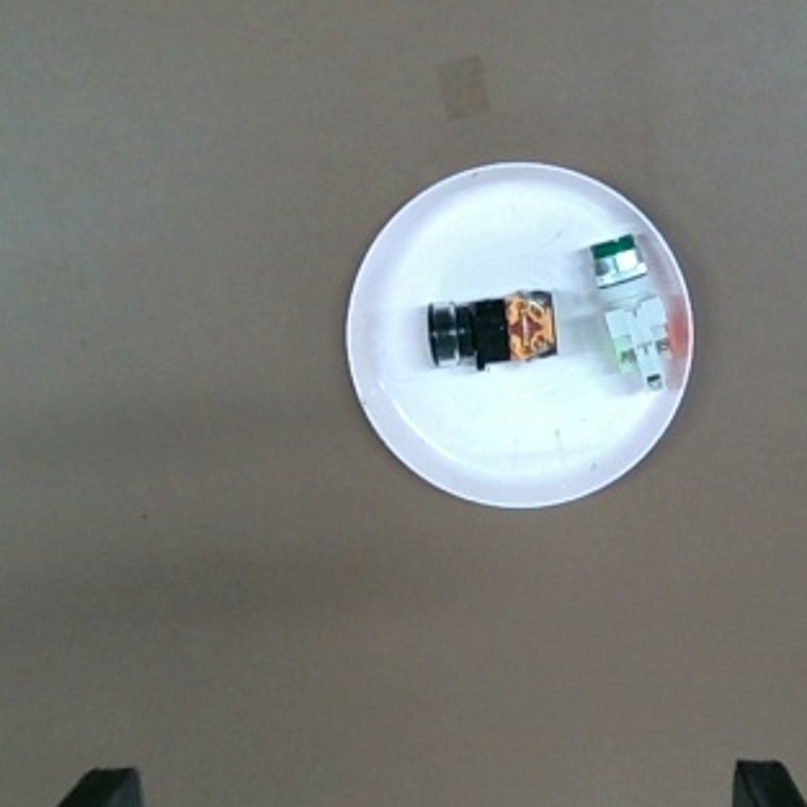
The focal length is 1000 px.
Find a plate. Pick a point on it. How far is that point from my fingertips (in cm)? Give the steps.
Where the fingertips would meet: pixel (445, 786), depth ≈ 16.4 cm
Plate: pixel (532, 434), depth ≈ 55.6 cm
Forward = object depth - fingertip depth = 55.6 - 16.4 = 39.2 cm
Right of the fingertips ≈ 2.4 cm
Down from the fingertips ≈ -4.8 cm
Total distance = √(forward² + right² + down²) = √(39.2² + 2.4² + (-4.8)²) = 39.6 cm
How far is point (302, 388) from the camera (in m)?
0.557
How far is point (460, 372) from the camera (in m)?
0.551
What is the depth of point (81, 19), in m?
0.524
